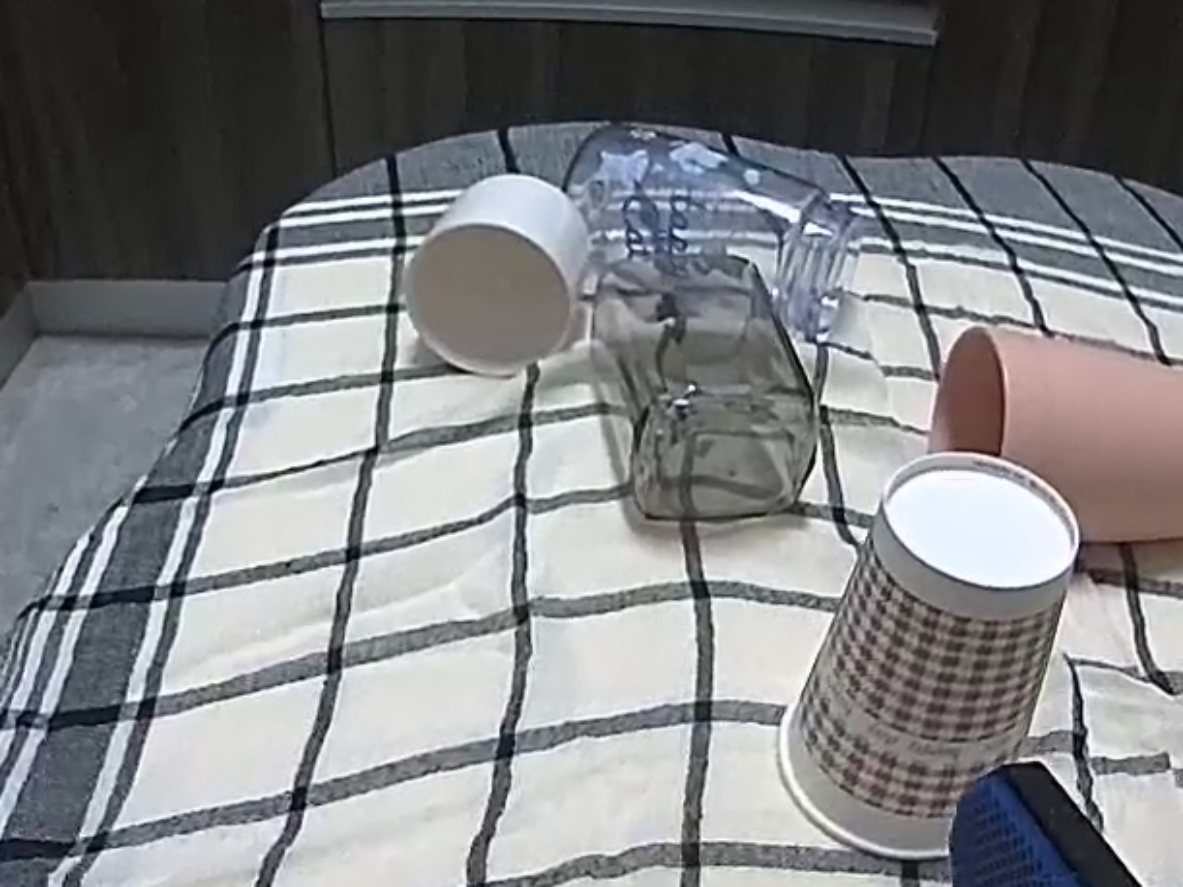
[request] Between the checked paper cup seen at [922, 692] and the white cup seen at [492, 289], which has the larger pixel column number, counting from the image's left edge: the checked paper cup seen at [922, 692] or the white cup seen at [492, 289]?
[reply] the checked paper cup
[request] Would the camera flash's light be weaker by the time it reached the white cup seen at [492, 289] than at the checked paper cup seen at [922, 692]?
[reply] yes
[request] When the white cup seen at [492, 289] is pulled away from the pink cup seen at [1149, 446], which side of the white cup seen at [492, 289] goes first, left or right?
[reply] left
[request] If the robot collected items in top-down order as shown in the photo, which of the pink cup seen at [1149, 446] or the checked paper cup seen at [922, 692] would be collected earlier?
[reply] the pink cup
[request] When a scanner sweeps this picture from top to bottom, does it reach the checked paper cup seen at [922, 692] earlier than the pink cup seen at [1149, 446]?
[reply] no
